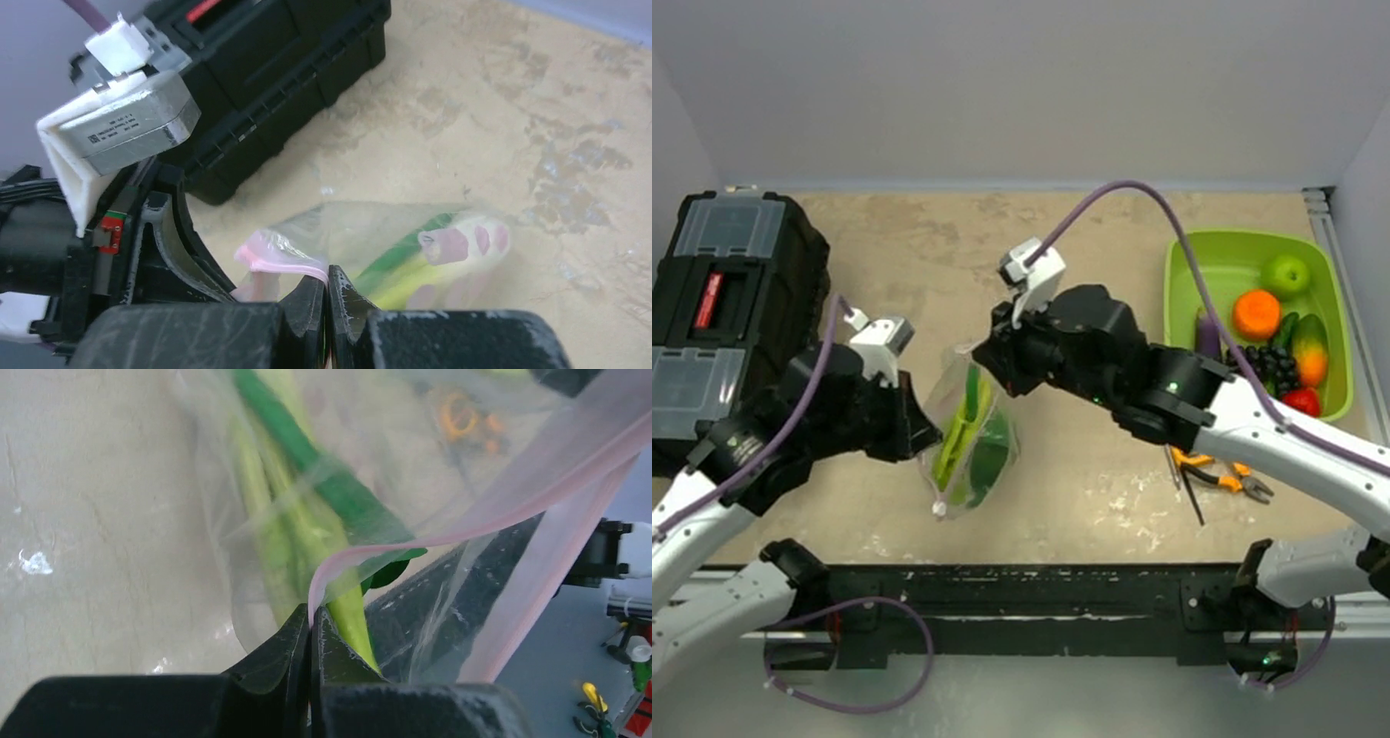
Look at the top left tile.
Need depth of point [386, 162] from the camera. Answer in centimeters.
48.7 centimeters
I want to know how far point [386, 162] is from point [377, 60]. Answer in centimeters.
19.2 centimeters
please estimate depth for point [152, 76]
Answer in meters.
0.137 meters
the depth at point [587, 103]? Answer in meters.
0.452 meters
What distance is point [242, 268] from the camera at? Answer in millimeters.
469 millimeters
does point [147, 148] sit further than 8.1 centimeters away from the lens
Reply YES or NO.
YES
